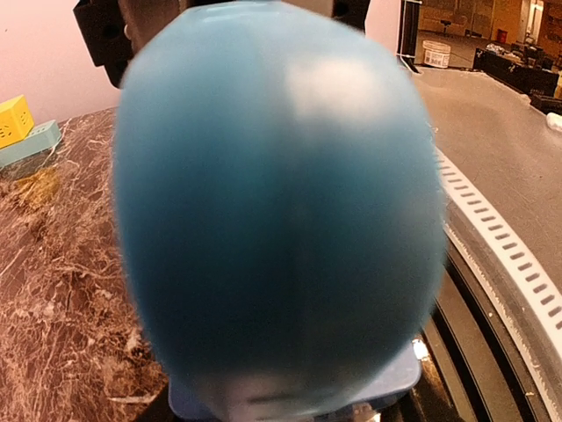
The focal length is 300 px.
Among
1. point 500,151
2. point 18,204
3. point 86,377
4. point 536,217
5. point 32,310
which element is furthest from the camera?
point 500,151

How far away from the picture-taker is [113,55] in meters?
0.088

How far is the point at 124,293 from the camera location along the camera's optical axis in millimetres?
184

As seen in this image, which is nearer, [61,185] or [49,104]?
[61,185]

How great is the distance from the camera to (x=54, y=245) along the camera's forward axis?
0.718 feet

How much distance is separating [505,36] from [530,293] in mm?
6139

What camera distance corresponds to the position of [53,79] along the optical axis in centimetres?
48.5

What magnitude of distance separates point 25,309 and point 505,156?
1.661 ft

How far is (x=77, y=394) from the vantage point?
12.7 cm

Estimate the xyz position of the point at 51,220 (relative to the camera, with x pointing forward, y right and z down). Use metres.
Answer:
(0.247, -0.224, 0.008)

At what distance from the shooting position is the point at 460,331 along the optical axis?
0.484ft

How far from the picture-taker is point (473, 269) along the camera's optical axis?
17.8cm

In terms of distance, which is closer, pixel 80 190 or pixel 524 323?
pixel 524 323

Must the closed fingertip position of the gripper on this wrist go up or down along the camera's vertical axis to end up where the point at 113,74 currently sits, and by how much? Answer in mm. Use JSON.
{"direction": "up", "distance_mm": 109}

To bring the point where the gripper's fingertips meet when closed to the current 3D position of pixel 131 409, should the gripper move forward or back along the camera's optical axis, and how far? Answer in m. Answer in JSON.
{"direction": "back", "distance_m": 0.031}

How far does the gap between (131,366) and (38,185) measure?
0.958 ft

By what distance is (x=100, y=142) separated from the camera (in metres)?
0.368

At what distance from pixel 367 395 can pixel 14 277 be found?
11.15 inches

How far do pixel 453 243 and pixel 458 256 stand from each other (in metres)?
0.012

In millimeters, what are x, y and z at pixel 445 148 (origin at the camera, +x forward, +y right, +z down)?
(301, 196, -73)

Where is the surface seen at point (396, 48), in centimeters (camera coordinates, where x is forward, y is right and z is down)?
(56.3, 27.2, -36.2)

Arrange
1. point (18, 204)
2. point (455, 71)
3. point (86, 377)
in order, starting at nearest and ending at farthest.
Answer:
1. point (86, 377)
2. point (18, 204)
3. point (455, 71)

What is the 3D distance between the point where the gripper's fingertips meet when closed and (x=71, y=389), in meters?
0.137

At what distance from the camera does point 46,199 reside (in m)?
0.275

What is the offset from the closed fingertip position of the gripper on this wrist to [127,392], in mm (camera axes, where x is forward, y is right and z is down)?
(-31, -40, -8)

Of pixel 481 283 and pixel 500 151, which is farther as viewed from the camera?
pixel 500 151

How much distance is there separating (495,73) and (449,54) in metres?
2.989
